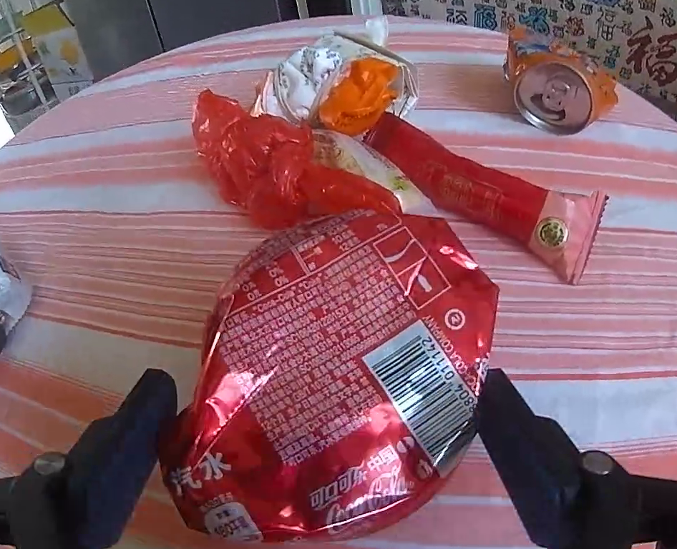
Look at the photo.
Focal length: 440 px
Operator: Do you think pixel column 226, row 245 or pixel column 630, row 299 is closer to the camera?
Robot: Of pixel column 226, row 245 and pixel column 630, row 299, the shallower in depth is pixel column 630, row 299.
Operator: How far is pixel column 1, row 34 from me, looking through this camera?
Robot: The distance from the camera to pixel column 1, row 34 is 134.3 cm.
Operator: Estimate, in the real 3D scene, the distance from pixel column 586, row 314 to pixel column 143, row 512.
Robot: The real-world distance between pixel column 586, row 314 and pixel column 143, row 512 is approximately 17.9 cm.
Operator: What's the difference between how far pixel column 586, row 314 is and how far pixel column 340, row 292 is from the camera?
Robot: Subtracting the depth of pixel column 340, row 292 from that of pixel column 586, row 314 gives 4.6 cm.
